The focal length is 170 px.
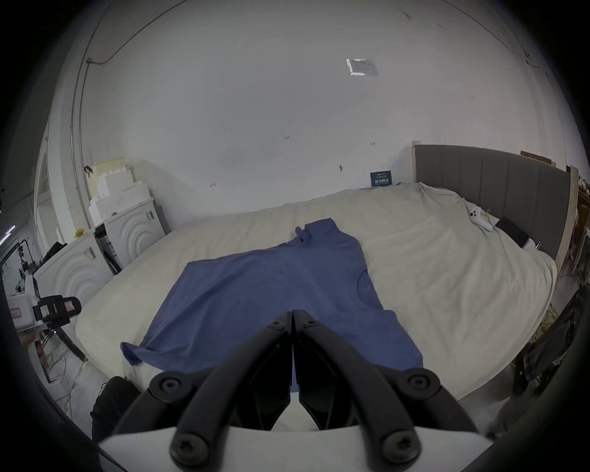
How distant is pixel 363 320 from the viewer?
0.935 feet

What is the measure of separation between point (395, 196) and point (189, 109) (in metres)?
1.605

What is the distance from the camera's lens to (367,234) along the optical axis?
0.584m

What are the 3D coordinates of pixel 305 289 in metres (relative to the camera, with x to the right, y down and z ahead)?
(0.024, 0.126, 0.407)

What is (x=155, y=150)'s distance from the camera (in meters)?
1.105

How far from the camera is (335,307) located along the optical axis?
336mm

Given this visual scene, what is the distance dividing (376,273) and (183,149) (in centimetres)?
154.7

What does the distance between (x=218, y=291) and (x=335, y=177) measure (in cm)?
108.9

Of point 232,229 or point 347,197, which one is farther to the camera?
point 347,197

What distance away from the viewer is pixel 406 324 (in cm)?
26.4

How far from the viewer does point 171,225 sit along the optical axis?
141.4cm

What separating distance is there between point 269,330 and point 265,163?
1261mm

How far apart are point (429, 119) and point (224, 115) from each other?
5.332 ft

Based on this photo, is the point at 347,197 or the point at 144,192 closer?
the point at 347,197

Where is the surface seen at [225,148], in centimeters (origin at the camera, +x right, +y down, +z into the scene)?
(-51.7, -65.2, 113.5)

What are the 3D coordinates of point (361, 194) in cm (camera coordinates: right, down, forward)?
(41.8, -26.8, 103.8)

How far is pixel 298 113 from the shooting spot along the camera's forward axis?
1.026 metres

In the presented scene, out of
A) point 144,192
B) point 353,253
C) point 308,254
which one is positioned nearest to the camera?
point 353,253

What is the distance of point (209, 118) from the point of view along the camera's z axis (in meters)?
1.027

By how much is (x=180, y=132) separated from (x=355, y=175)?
1.430 m

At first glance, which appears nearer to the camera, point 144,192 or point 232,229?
point 232,229

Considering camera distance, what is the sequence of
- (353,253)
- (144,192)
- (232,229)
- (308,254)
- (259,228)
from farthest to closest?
(144,192)
(232,229)
(259,228)
(308,254)
(353,253)

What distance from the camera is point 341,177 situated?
3.966 ft
